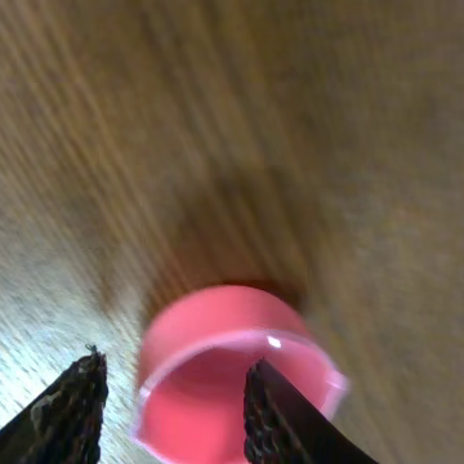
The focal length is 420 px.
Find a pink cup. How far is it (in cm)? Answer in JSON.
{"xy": [228, 326], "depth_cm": 8.2}
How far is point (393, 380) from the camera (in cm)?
13.1
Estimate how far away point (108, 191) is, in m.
0.09
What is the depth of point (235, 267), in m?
0.10
